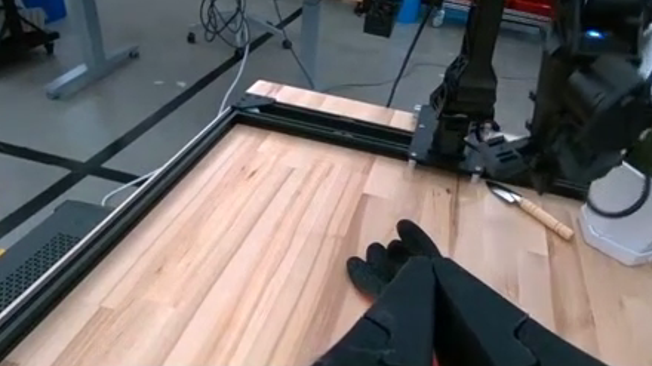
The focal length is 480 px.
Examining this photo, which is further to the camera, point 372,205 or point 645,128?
point 372,205

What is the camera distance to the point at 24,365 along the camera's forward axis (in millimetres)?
463

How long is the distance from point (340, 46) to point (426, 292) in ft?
12.27

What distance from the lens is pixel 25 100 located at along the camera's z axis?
8.656 feet

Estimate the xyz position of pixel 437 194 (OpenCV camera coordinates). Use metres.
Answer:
(0.174, 0.018, 0.729)

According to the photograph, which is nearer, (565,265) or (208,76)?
(565,265)

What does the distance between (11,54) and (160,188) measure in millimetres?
2753

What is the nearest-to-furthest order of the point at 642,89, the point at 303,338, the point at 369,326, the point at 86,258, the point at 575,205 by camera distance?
the point at 369,326 → the point at 642,89 → the point at 303,338 → the point at 86,258 → the point at 575,205

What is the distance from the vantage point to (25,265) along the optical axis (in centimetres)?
78.6

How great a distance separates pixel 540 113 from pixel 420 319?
1.614ft

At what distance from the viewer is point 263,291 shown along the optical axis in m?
0.55

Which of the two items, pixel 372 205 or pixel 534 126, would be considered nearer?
pixel 534 126

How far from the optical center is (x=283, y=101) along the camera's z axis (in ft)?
3.03

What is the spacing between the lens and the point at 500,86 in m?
3.35

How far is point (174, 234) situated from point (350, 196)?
0.24 m

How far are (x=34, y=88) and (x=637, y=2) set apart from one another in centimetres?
296.9

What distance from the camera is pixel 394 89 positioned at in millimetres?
3109

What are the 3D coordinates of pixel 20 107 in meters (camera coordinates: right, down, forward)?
(-1.493, -0.369, 2.580)

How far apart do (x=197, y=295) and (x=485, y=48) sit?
1.670 ft

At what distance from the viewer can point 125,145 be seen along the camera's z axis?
2.37 metres

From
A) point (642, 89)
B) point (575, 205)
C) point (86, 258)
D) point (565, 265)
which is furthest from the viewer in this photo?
point (575, 205)

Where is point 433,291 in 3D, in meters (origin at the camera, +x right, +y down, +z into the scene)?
(0.019, 0.019, 0.084)

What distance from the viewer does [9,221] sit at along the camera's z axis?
6.231ft
